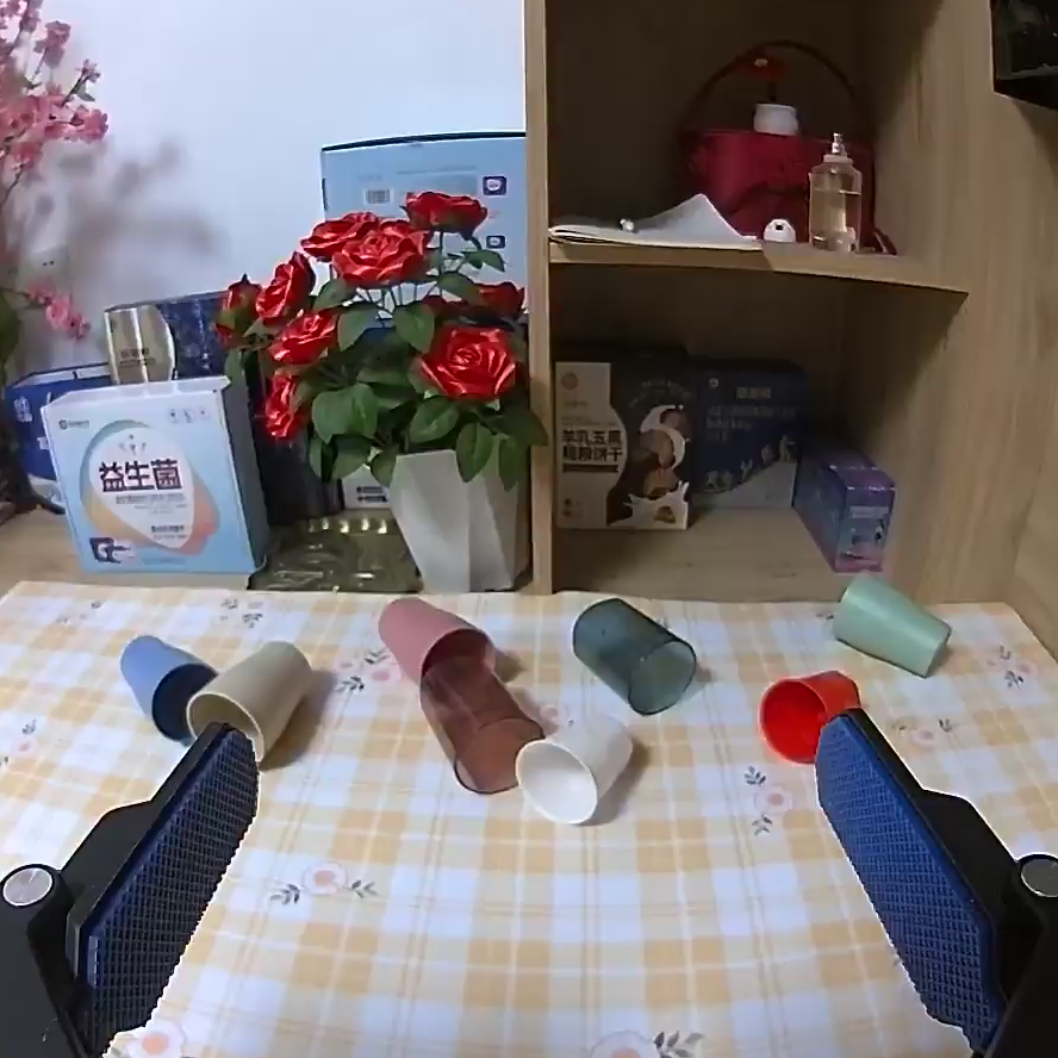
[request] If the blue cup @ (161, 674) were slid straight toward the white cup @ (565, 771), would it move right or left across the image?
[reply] right
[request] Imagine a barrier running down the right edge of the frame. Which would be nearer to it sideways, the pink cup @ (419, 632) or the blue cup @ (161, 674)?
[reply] the pink cup
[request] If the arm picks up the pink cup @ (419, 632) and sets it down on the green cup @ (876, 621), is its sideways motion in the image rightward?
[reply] yes
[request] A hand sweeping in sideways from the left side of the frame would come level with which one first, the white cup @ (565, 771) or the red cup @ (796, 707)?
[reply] the white cup
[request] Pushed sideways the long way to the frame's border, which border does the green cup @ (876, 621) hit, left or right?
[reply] left
